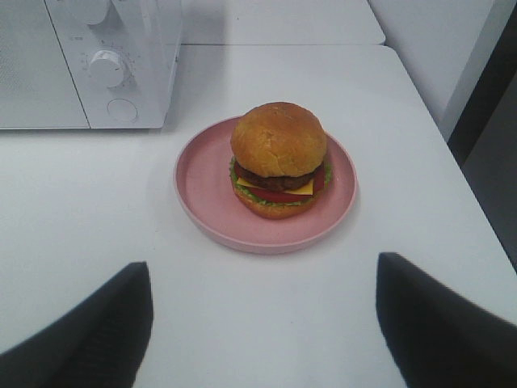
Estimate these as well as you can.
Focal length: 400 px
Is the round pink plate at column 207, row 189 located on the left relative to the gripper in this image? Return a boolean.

True

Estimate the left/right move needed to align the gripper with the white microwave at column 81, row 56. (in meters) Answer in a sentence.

The horizontal offset in the image from the tool tip to the white microwave at column 81, row 56 is 0.186m left.

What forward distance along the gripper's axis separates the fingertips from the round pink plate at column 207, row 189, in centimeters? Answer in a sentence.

The forward offset of the round pink plate at column 207, row 189 from the gripper's fingertips along the gripper's pointing direction is 32.6cm.

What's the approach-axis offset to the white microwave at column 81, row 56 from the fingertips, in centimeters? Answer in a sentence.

The gripper's remaining advance to be level with the white microwave at column 81, row 56 is 36.6cm.

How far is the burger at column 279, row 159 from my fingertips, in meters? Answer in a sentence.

From the end effector fingertips to the burger at column 279, row 159 it is 0.277m.

